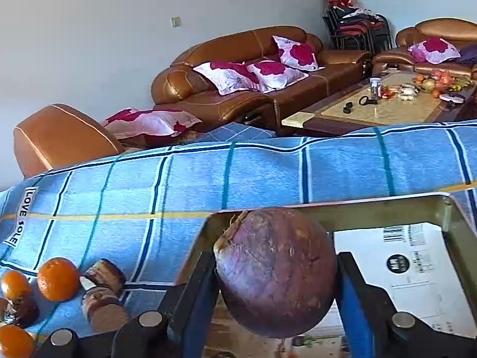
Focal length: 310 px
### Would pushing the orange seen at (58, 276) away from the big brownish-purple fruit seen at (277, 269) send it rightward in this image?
No

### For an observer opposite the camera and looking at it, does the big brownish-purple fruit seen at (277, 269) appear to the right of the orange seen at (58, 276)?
No

